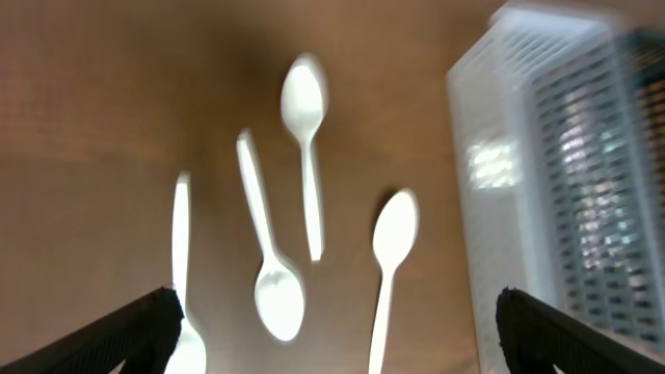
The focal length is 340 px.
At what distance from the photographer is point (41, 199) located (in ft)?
0.787

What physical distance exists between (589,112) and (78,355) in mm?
399

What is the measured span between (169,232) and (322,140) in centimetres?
14.7

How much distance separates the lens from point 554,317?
73 millimetres

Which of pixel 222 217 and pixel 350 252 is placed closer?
pixel 222 217

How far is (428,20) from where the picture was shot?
0.359 meters

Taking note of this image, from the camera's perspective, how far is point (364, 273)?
11.79 inches

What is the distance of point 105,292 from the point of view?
24.3 centimetres

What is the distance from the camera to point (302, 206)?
11.52 inches

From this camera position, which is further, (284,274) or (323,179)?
(323,179)

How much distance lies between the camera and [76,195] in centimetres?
24.6

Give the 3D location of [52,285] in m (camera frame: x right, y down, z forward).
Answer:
(-0.199, 0.069, 0.235)

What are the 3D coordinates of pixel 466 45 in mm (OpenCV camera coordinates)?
(144, -157, 369)

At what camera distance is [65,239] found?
241mm

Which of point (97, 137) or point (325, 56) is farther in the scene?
point (325, 56)

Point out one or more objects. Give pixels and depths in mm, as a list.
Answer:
- spoons [277, 299]: 270 mm
- container [540, 156]: 365 mm

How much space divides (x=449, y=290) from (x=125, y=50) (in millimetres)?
352

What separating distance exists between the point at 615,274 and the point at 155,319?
14.47 inches
